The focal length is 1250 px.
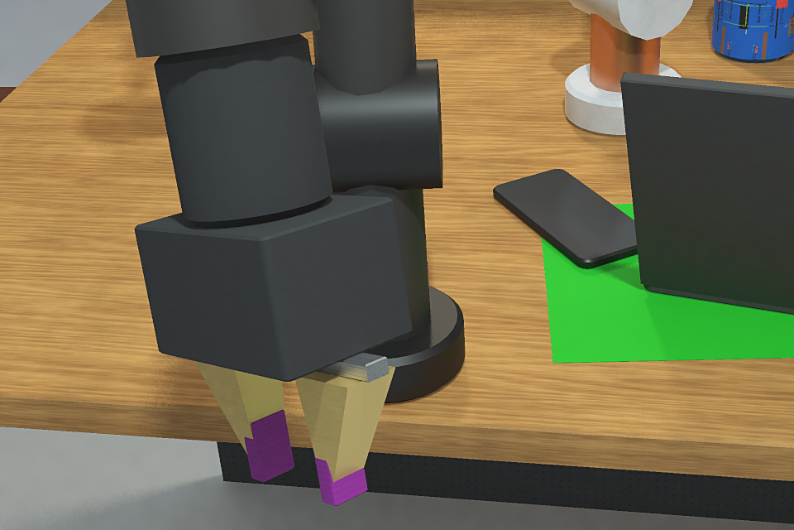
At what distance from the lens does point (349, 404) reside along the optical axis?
398mm

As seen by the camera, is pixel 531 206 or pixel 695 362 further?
pixel 531 206

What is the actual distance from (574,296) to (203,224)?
53.8 cm

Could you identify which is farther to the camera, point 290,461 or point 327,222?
point 290,461

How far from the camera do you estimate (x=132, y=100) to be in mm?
1272

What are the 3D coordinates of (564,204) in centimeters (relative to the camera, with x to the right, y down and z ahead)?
(13.4, -4.8, 100.7)

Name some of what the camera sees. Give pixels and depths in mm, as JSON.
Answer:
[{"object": "phone", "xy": [571, 217], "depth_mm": 989}]

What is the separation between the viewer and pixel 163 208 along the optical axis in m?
1.066

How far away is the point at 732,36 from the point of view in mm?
1242

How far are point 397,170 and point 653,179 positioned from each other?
17.7cm

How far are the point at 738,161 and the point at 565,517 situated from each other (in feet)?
4.199

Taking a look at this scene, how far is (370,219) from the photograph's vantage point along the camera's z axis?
15.85 inches

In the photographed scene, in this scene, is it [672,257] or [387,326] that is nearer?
[387,326]

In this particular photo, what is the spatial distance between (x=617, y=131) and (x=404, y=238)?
0.408 metres

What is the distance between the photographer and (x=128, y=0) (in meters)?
0.393

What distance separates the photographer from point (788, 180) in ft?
2.499

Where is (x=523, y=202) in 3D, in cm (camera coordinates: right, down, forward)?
(10.3, -5.1, 101.5)

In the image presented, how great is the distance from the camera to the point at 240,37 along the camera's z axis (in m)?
0.379
